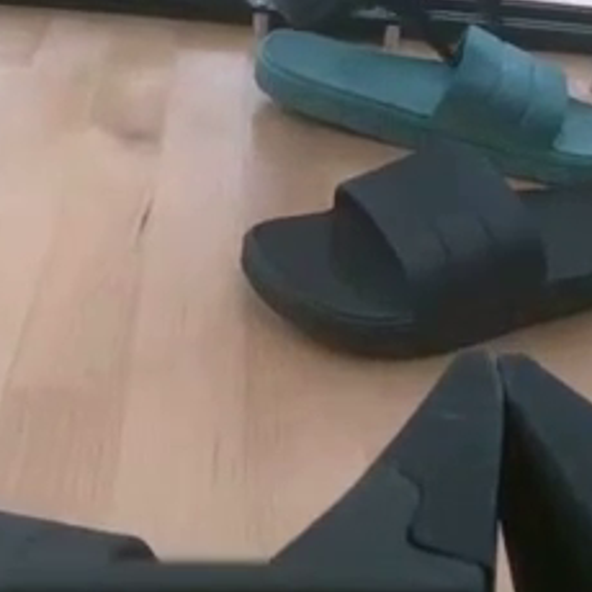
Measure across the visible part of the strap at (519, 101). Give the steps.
Real size ≈ 7.5 cm
Edges: (451, 76), (562, 118)
Apparent size = √((562 - 451)² + (118 - 76)²) = 119 px
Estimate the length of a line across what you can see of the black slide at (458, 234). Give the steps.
Real size ≈ 9.8 cm
Edges: (433, 148), (490, 338)
Apparent size = √((490 - 433)² + (338 - 148)²) = 198 px
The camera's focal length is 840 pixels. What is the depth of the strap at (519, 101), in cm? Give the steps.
Distance = focal length × real size / apparent size = 840 × 7.5 / 119 = 52.9 cm
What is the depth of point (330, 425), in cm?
34.7
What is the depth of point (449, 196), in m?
0.40
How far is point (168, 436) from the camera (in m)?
0.33
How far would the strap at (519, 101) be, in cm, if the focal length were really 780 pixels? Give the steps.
Distance = focal length × real size / apparent size = 780 × 7.5 / 119 = 49.2 cm
